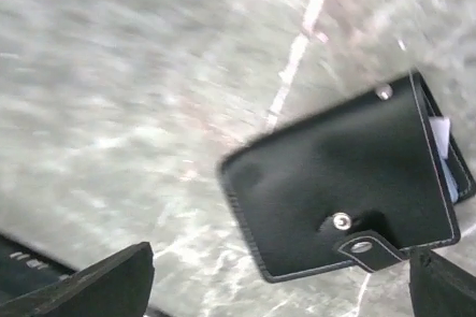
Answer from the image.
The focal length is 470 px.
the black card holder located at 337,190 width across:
10.5 cm
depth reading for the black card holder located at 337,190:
22.5 cm
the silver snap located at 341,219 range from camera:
22.8 cm
